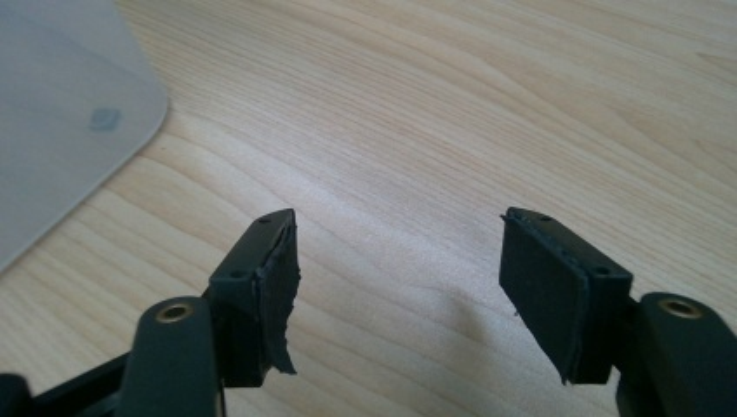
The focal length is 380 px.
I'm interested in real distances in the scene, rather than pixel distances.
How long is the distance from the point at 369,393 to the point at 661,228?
116mm

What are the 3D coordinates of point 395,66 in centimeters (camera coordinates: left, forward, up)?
(-1.3, 17.4, 6.5)

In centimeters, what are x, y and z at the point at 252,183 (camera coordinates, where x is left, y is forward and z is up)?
(4.4, 14.4, 1.0)

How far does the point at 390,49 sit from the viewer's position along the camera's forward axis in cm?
18.0

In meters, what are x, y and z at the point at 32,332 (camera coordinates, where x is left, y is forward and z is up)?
(0.106, 0.118, -0.039)

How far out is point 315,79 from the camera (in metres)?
0.171

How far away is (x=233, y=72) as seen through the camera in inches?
6.85

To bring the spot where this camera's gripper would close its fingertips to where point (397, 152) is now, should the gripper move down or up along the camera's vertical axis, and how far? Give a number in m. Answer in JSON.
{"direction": "up", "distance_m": 0.029}

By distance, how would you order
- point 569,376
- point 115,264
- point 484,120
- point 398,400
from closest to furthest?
point 569,376, point 398,400, point 115,264, point 484,120

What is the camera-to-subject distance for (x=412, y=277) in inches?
4.93

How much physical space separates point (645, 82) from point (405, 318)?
0.500ft

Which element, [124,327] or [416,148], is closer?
[124,327]

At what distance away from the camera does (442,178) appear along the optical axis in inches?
5.66

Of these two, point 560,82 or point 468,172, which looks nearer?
point 468,172

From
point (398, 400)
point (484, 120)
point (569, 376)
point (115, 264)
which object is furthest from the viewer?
point (484, 120)

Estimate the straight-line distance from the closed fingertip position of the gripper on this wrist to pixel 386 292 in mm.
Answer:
23

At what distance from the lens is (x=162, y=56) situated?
180mm

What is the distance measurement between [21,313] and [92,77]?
0.358ft

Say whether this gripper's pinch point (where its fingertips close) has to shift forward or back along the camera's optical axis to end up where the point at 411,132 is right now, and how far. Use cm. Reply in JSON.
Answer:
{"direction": "forward", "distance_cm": 4.3}

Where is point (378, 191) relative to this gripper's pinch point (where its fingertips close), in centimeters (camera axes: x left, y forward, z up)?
(0.5, 2.9, 1.3)

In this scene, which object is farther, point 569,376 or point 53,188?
point 53,188

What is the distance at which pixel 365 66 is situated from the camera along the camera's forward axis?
17.4cm

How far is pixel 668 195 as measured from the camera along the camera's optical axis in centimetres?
13.9

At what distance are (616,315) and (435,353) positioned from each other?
2.29 inches

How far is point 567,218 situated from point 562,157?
0.089 feet

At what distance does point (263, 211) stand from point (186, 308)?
0.075 metres

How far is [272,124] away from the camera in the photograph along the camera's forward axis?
15.8cm
